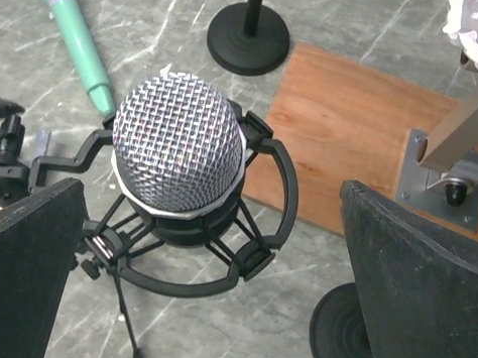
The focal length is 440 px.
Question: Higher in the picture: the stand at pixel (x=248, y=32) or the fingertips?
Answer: the stand at pixel (x=248, y=32)

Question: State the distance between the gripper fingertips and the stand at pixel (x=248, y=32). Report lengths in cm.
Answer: 44.3 centimetres

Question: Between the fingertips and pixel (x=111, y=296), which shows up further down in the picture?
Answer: pixel (x=111, y=296)

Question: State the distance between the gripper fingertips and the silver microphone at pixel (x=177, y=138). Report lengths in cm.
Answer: 2.0 centimetres

